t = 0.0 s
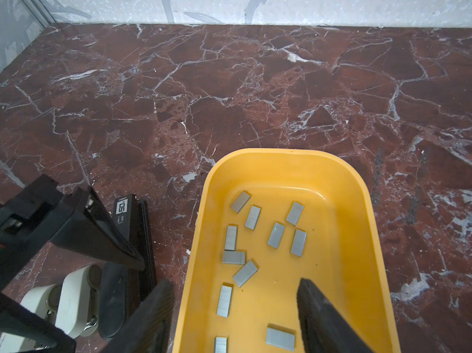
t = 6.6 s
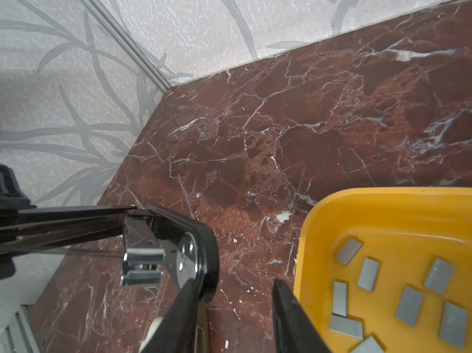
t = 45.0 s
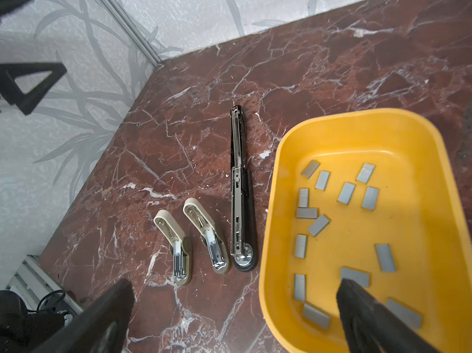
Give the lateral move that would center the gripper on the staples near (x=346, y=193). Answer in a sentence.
The sideways correction needed to align the end effector with the staples near (x=346, y=193) is 150mm right.
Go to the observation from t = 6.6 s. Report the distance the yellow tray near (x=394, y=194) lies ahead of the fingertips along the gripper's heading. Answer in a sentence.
Moving straight along its axis, the tool tip reaches the level of the yellow tray near (x=394, y=194) after 87mm.
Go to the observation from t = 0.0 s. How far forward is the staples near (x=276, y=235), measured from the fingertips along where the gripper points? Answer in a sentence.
Along the tool axis, the staples near (x=276, y=235) sits beyond the tool tip by 126mm.
